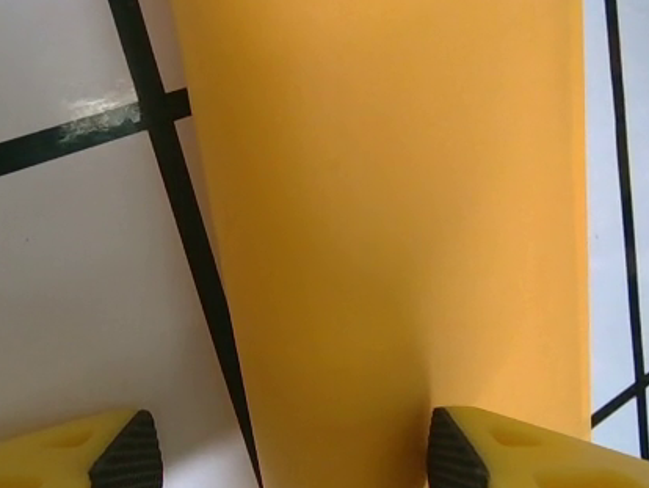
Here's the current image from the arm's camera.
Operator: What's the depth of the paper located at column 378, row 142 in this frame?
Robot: 3.7 inches
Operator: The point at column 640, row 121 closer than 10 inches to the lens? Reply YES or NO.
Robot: YES
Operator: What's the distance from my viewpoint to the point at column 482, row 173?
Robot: 4.4 inches
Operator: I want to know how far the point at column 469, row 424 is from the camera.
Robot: 3.3 inches
